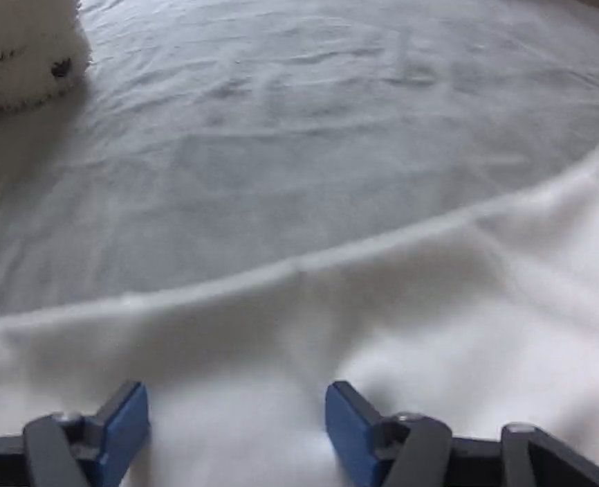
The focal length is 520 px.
the spot at pixel (234,448) camera depth (inches)	6.1
camera range to the spot at pixel (292,355) (inches)	7.0
viewer distance to the spot at pixel (196,452) (inches)	6.0
est. distance the spot at pixel (234,448) to the spot at pixel (301,237) (inches)	4.3
the spot at pixel (54,348) camera distance (inches)	6.5
